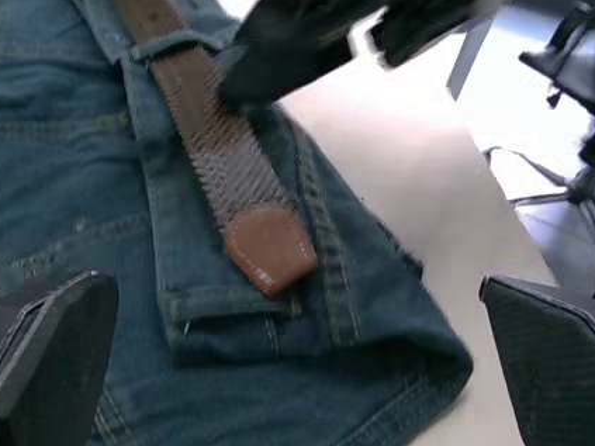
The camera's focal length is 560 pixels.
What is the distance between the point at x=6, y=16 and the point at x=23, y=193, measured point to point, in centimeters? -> 17.1 centimeters
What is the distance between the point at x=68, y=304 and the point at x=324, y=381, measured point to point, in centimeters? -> 17.5 centimeters
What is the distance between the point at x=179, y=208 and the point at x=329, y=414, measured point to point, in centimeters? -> 12.0 centimeters
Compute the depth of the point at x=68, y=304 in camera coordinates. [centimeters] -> 7.5 centimeters
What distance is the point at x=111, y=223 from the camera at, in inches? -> 10.6 inches
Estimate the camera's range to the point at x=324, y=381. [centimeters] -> 23.5 centimeters
